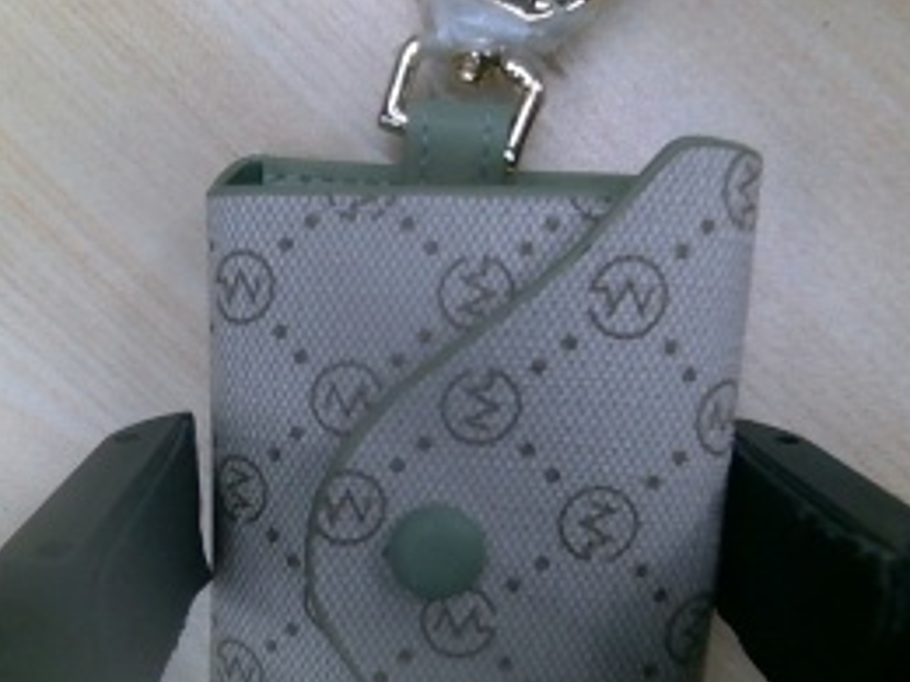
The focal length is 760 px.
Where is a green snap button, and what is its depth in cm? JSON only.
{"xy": [435, 543], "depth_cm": 8.2}
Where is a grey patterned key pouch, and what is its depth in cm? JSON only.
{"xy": [477, 320], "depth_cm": 8.2}
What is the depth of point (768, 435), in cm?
8.4
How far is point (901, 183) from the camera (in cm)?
9.6
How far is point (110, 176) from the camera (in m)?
0.110
